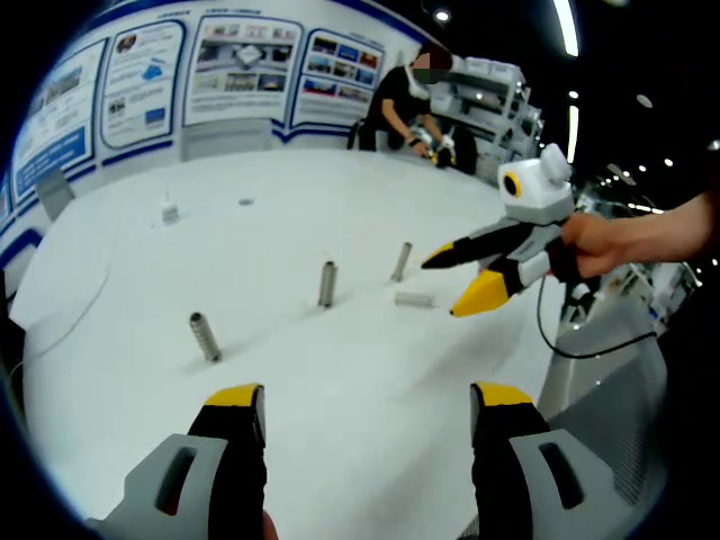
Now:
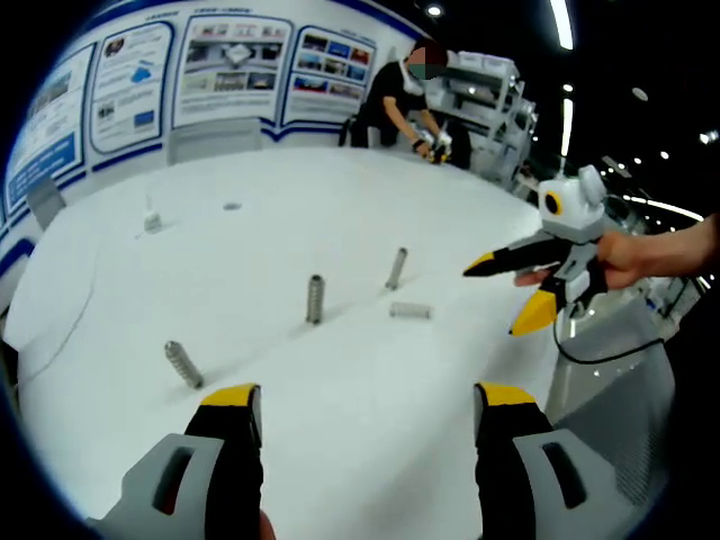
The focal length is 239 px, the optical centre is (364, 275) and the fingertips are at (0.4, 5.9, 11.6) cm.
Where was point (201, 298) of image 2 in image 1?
[219, 282]
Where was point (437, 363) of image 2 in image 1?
[438, 349]
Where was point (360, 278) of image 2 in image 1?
[367, 269]
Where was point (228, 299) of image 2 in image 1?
[245, 284]
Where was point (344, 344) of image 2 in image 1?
[353, 326]
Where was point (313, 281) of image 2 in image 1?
[326, 267]
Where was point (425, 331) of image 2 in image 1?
[427, 320]
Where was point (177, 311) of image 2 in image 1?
[195, 292]
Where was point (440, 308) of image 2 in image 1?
[441, 299]
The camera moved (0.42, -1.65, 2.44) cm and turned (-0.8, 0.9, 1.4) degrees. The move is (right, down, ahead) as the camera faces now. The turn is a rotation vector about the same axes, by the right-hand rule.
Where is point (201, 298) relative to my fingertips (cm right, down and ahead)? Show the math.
Match in image 1: (219, 282)
Lens distortion: too large to triangulate
Estimated depth ≈ 23.1 cm
Right of the camera ≈ -18.9 cm
Down from the camera ≈ 2.7 cm
From the fingertips = (right, down, depth) − fingertips = (-18.9, 2.7, 23.1) − (0.4, 5.9, 11.6) = (-19.3, -3.2, 11.5) cm
Would closing now pinch that exact spot? no
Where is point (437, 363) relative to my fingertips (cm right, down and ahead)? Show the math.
Match in image 1: (438, 349)
Lens distortion: too large to triangulate
Estimated depth ≈ 23.2 cm
Right of the camera ≈ 7.7 cm
Down from the camera ≈ 9.4 cm
From the fingertips = (right, down, depth) − fingertips = (7.7, 9.4, 23.2) − (0.4, 5.9, 11.6) = (7.3, 3.5, 11.6) cm
Would closing now pinch that exact spot? no
